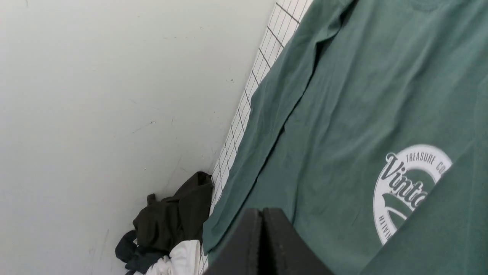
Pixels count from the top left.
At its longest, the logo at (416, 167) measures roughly 7.5 cm.
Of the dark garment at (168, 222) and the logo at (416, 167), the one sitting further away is the dark garment.
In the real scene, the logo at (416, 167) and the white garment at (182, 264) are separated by 68.5 cm, point to point.
